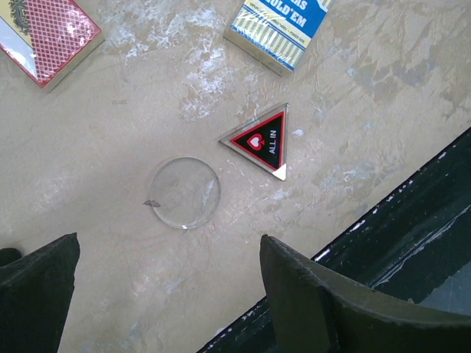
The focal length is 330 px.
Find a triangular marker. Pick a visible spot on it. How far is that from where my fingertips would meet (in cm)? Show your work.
Where the fingertips would meet: pixel (169, 241), depth ≈ 14.8 cm
Triangular marker: pixel (257, 140), depth ≈ 29.5 cm
Forward = object depth - fingertip depth = 29.5 - 14.8 = 14.7 cm
Right of the fingertips ≈ 7.1 cm
Down from the fingertips ≈ -6.6 cm
Total distance = sqrt(forward^2 + right^2 + down^2) = sqrt(14.7^2 + 7.1^2 + (-6.6)^2) = 17.6 cm
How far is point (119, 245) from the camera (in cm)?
29.4
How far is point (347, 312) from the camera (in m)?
0.071
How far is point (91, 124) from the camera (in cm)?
27.9
